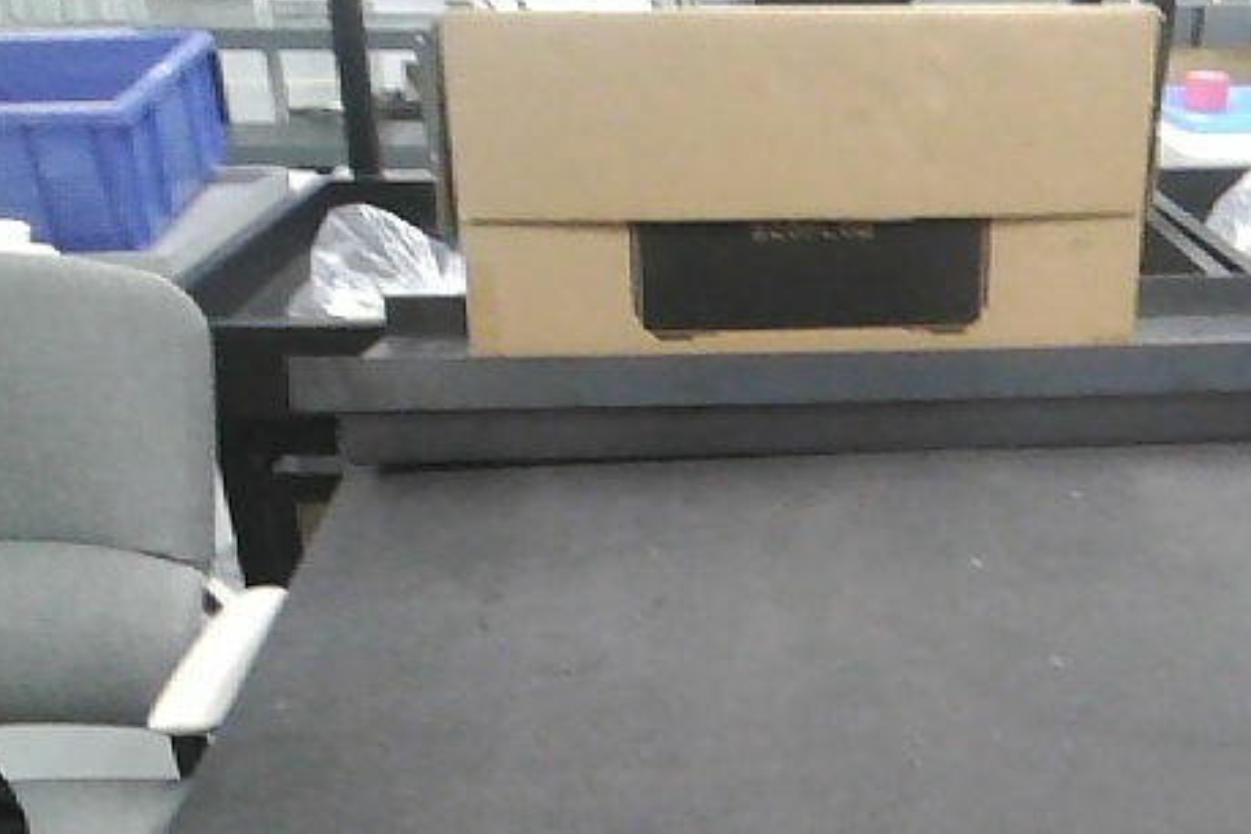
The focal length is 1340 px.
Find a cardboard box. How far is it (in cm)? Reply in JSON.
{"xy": [701, 175], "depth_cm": 86.1}
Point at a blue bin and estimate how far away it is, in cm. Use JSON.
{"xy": [85, 134], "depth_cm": 132.4}
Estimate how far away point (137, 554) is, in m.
1.11
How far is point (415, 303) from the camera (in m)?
1.10
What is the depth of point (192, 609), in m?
1.11
